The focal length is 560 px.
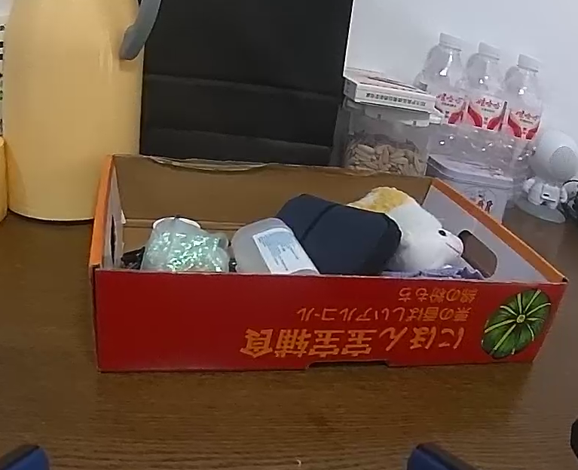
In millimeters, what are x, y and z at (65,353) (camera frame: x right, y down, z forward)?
(-142, 73, 332)

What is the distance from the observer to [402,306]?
34.8 centimetres

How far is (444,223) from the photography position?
549 mm

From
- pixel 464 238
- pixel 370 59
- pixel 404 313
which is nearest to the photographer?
pixel 404 313

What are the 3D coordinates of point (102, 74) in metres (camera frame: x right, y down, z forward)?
(-0.164, -0.149, 0.478)

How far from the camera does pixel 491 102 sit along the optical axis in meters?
0.748

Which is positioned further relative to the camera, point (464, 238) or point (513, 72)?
point (513, 72)

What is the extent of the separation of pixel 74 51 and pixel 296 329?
12.55 inches

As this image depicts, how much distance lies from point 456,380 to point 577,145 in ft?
1.891

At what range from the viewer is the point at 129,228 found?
0.514 meters

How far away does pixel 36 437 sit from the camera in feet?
0.855

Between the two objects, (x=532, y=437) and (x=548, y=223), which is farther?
(x=548, y=223)

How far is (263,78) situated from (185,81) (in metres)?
0.089

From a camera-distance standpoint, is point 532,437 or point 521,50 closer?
point 532,437

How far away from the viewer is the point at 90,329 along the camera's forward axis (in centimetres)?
36.0

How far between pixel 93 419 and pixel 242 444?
83mm

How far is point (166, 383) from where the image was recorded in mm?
322

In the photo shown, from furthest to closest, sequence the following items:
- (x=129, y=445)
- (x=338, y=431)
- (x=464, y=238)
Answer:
(x=464, y=238)
(x=338, y=431)
(x=129, y=445)

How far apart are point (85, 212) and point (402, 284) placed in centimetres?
32.1

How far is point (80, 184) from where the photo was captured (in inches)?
19.83

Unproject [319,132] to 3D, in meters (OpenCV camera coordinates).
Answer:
(0.037, -0.123, 0.666)

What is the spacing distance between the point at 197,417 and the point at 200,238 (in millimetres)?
130

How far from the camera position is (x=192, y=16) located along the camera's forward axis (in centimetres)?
60.5
